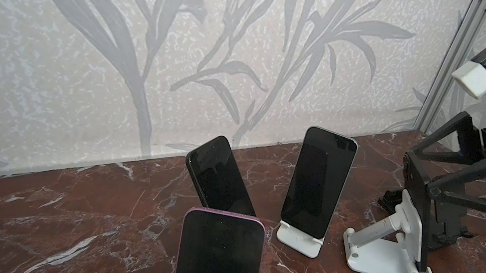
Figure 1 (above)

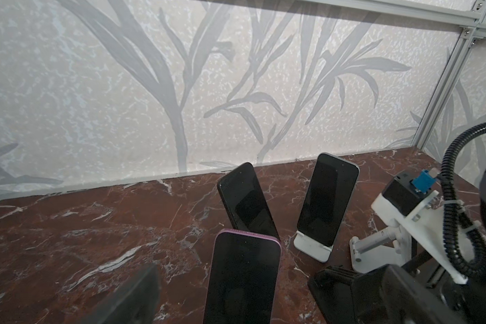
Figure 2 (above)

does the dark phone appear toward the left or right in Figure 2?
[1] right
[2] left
[1]
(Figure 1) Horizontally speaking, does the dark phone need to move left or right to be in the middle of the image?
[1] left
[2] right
[1]
